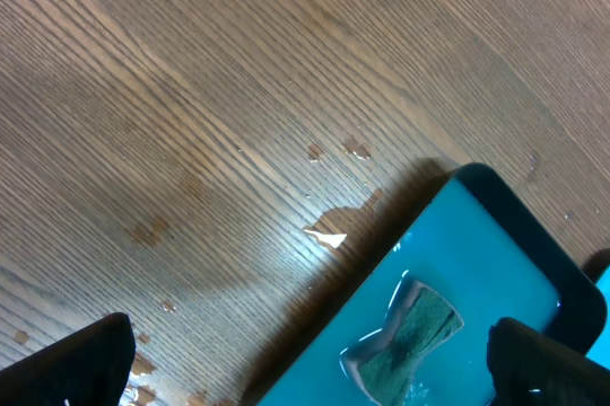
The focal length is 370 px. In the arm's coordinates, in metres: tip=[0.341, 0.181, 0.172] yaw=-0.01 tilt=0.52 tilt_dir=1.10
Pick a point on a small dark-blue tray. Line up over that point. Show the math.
Small dark-blue tray: at (480, 271)
Spot straight below the gripper: (251, 250)
Error right in the picture ≈ 0.191 m
Error up in the picture ≈ -0.021 m
Picture right, in the arm's axes = (cos(yaw), sin(yaw)) = (cos(-0.01), sin(-0.01)) = (1.000, -0.010)
Picture up, in the arm's axes = (-sin(yaw), cos(yaw)) = (0.010, 1.000)
Move = error right * picture right + error up * picture up = 0.191 * (1.000, -0.010) + (-0.021) * (0.010, 1.000) = (0.191, -0.023) m
Goal = tip + move = (0.341, 0.181) + (0.191, -0.023) = (0.532, 0.158) m
Distance to move = sqrt(0.191^2 + (-0.023)^2) = 0.192 m
Lined up before the move (within 0.02 m)? 0.192 >= 0.02, so no
